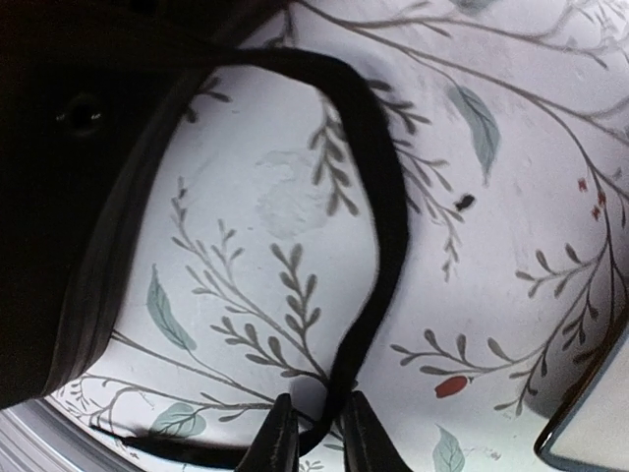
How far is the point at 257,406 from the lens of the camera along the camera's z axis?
3.80 inches

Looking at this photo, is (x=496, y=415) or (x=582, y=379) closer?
(x=582, y=379)

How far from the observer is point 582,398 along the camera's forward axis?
0.07 meters

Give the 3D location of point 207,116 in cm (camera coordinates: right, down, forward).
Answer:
(-2.9, -3.2, 8.3)

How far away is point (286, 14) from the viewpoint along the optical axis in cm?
7.6

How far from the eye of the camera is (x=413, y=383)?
0.09 m

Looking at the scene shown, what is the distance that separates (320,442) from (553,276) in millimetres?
90

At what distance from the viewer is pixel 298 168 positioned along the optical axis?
8.3 centimetres

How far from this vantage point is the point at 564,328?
0.08 meters

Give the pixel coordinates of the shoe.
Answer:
[59, 167]

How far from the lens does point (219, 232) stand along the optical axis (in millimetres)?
88

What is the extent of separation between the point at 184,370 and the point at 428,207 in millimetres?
89

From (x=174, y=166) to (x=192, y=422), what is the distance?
87 millimetres

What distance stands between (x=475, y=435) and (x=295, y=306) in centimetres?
7.8

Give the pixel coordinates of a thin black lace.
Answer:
(382, 206)

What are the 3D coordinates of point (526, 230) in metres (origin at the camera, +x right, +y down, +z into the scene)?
(0.058, -0.001, 0.080)

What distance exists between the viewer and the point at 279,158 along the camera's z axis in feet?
0.27
